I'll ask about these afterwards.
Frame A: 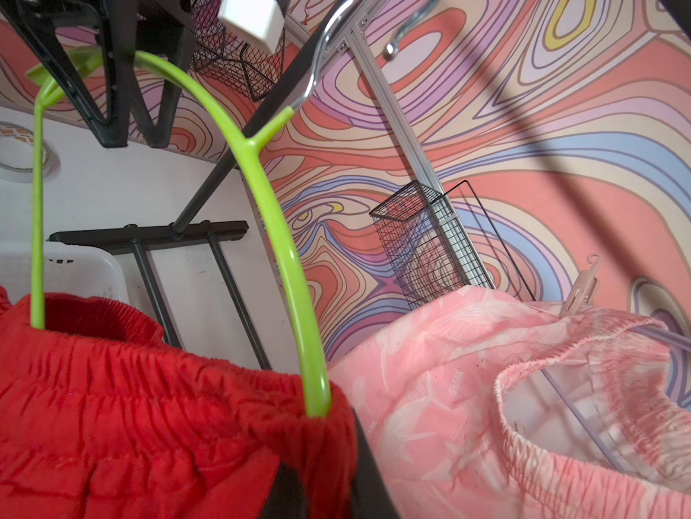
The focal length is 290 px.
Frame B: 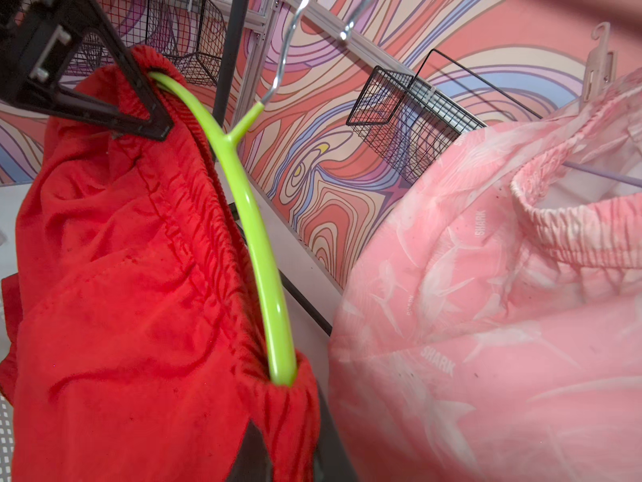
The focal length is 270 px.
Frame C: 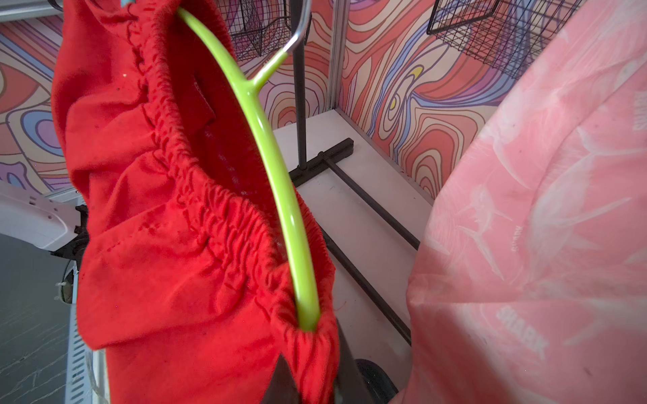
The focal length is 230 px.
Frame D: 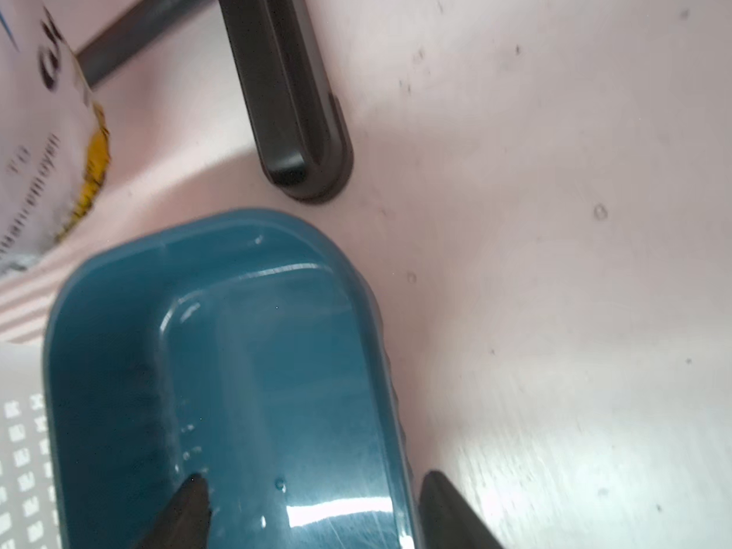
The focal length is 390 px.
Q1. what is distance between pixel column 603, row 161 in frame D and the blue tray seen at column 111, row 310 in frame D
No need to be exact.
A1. That's roughly 10 inches.

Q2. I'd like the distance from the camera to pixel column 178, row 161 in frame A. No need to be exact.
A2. Its depth is about 27 inches.

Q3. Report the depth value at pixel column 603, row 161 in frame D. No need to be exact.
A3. The depth is 7 inches.

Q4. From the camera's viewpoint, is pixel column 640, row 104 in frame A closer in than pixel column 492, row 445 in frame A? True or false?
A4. false

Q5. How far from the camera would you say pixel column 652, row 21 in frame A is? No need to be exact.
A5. Close to 18 inches.

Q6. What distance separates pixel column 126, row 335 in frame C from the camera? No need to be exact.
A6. Estimated at 4 inches.

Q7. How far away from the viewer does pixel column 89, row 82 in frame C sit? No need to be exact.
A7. 6 inches.

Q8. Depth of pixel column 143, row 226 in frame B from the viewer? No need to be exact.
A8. Its depth is about 6 inches.

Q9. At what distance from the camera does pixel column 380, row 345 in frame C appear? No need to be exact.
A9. 17 inches or so.

